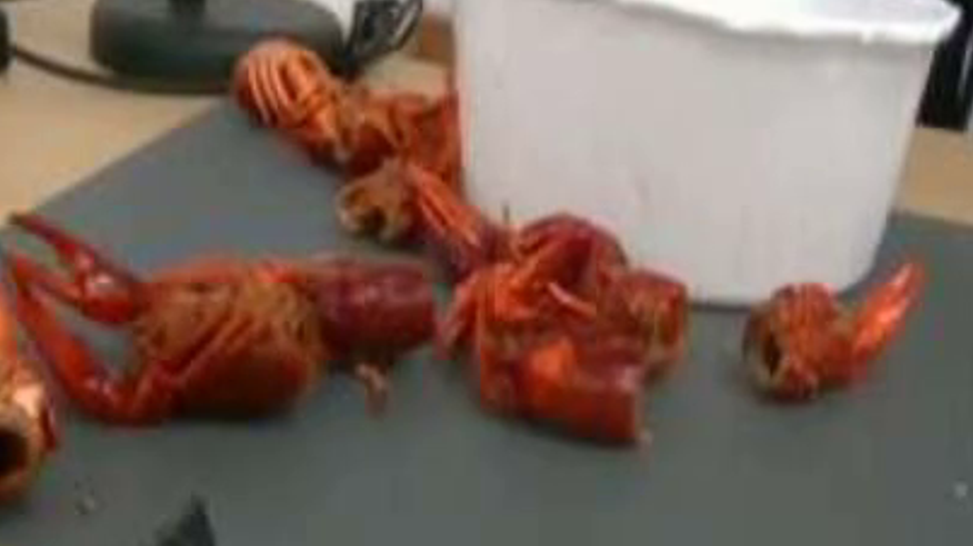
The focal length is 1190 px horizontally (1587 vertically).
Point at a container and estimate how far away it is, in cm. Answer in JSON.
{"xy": [706, 93], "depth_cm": 42.4}
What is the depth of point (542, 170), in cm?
45.7
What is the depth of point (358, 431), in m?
0.344
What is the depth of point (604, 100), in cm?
43.4
